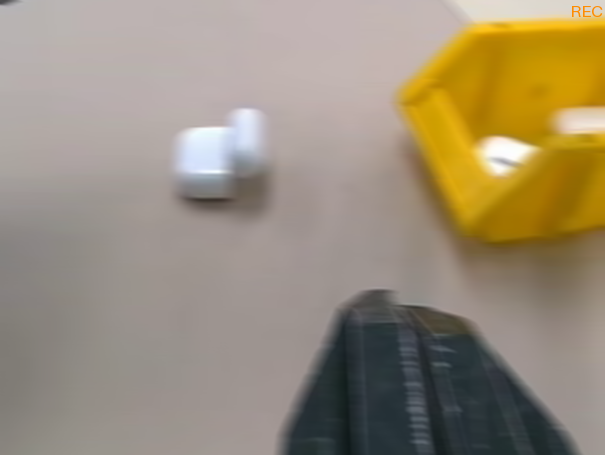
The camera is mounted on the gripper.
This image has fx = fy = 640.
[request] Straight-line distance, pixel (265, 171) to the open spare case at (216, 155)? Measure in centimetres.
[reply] 3.2cm
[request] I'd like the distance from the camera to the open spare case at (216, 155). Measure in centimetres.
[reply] 33.3cm
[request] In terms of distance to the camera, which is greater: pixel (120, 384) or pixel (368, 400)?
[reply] Pixel (120, 384)
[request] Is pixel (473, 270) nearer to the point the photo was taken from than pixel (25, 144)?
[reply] Yes
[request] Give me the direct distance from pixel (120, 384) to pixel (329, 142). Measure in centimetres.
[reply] 18.2cm
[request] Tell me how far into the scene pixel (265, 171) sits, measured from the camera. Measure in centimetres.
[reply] 35.4cm
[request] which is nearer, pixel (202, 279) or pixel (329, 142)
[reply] Pixel (202, 279)
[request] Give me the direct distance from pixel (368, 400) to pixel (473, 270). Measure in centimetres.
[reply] 26.0cm
